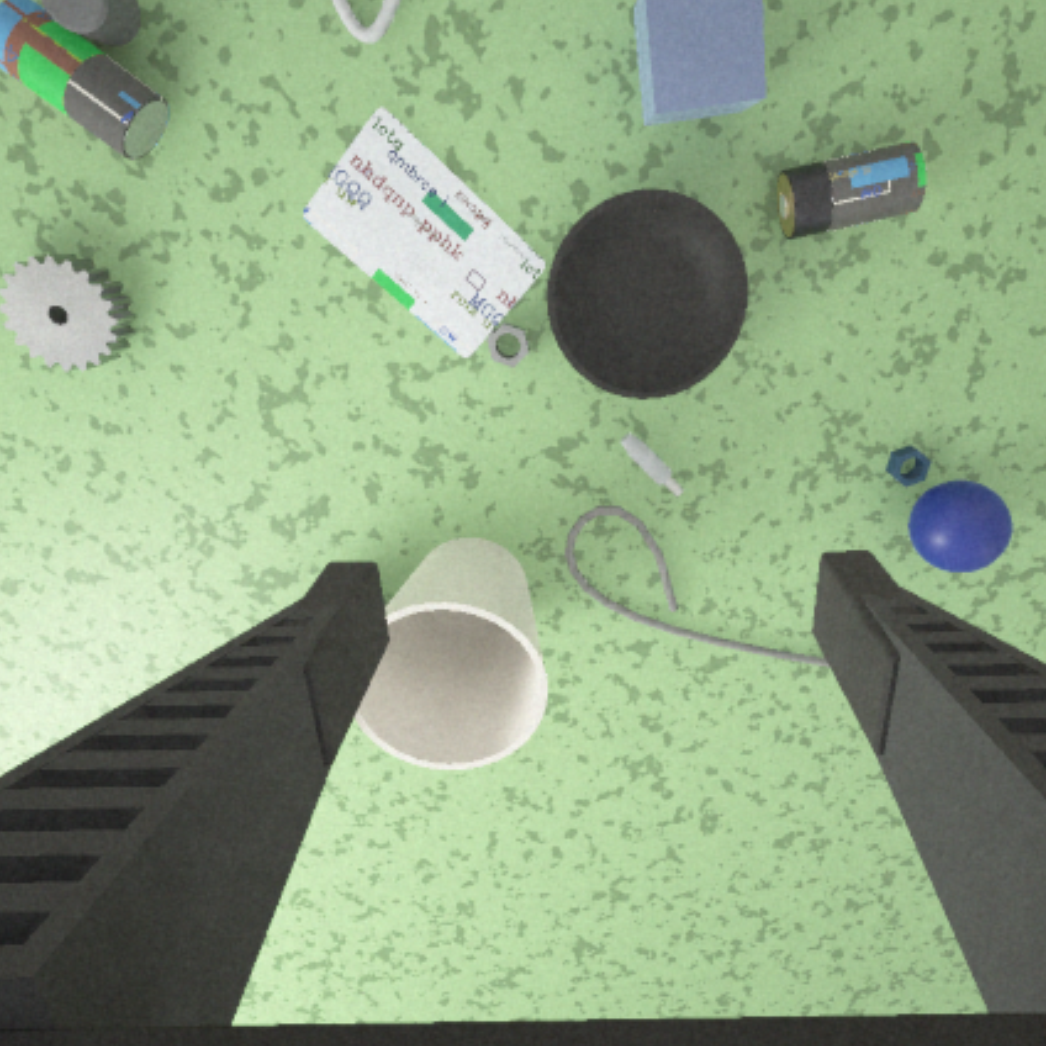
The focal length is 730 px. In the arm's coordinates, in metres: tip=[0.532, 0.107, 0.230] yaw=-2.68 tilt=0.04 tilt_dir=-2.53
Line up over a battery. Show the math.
Battery: at (852, 191)
Spot straight below the gripper: (575, 346)
Offset right in the image ≈ 0.106 m
Offset up in the image ≈ 0.057 m
Image right, in the arm's axes = (cos(yaw), sin(yaw)) = (cos(-2.68), sin(-2.68)) = (-0.895, -0.445)
Image up, in the arm's axes = (-sin(yaw), cos(yaw)) = (0.445, -0.895)
Move = offset right × image right + offset up × image up = 0.106 × (-0.895, -0.445) + 0.057 × (0.445, -0.895) = (-0.070, -0.098) m
Target = tip + move = (0.532, 0.107) + (-0.070, -0.098) = (0.462, 0.009) m
Length of the move = √((-0.070)² + (-0.098)²) = 0.120 m
Lined up before the move (within 0.02 m)? 0.120 ≥ 0.02, so no
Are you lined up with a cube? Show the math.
Cube: at (701, 43)
Spot straight below the gripper: (575, 346)
Offset right in the image ≈ 0.046 m
Offset up in the image ≈ 0.103 m
Image right, in the arm's axes = (cos(yaw), sin(yaw)) = (cos(-2.68), sin(-2.68)) = (-0.895, -0.445)
Image up, in the arm's axes = (-sin(yaw), cos(yaw)) = (0.445, -0.895)
Move = offset right × image right + offset up × image up = 0.046 × (-0.895, -0.445) + 0.103 × (0.445, -0.895) = (0.005, -0.113) m
Target = tip + move = (0.532, 0.107) + (0.005, -0.113) = (0.537, -0.006) m
Length of the move = √(0.005² + (-0.113)²) = 0.113 m
Lined up (within 0.02 m)? 0.113 ≥ 0.02, so no
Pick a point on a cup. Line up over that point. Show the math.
Cup: at (457, 662)
Spot straight below the gripper: (575, 346)
Offset right in the image ≈ -0.061 m
Offset up in the image ≈ -0.146 m
Image right, in the arm's axes = (cos(yaw), sin(yaw)) = (cos(-2.68), sin(-2.68)) = (-0.895, -0.445)
Image up, in the arm's axes = (-sin(yaw), cos(yaw)) = (0.445, -0.895)
Move = offset right × image right + offset up × image up = -0.061 × (-0.895, -0.445) + (-0.146) × (0.445, -0.895) = (-0.010, 0.158) m
Target = tip + move = (0.532, 0.107) + (-0.010, 0.158) = (0.522, 0.265) m
Length of the move = √((-0.010)² + 0.158²) = 0.158 m
Lined up before the move (within 0.02 m)? 0.158 ≥ 0.02, so no
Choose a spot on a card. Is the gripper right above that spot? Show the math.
Card: at (423, 235)
Spot straight below the gripper: (575, 346)
Offset right in the image ≈ -0.060 m
Offset up in the image ≈ 0.045 m
Image right, in the arm's axes = (cos(yaw), sin(yaw)) = (cos(-2.68), sin(-2.68)) = (-0.895, -0.445)
Image up, in the arm's axes = (-sin(yaw), cos(yaw)) = (0.445, -0.895)
Move = offset right × image right + offset up × image up = -0.060 × (-0.895, -0.445) + 0.045 × (0.445, -0.895) = (0.074, -0.014) m
Target = tip + move = (0.532, 0.107) + (0.074, -0.014) = (0.606, 0.093) m
Length of the move = √(0.074² + (-0.014)²) = 0.075 m
Lined up (within 0.02 m)? 0.075 ≥ 0.02, so no
